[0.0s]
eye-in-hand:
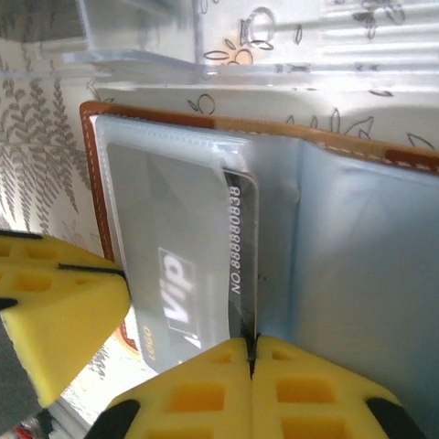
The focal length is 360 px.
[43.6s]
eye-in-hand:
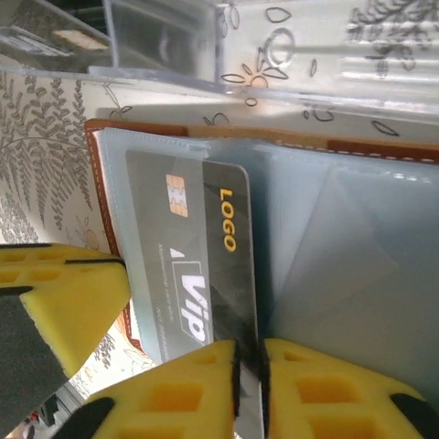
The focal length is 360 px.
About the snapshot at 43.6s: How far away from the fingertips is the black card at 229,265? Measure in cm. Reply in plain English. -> roughly 2.5 centimeters
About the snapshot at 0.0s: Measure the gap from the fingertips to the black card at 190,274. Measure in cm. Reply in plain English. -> approx 2.6 centimeters
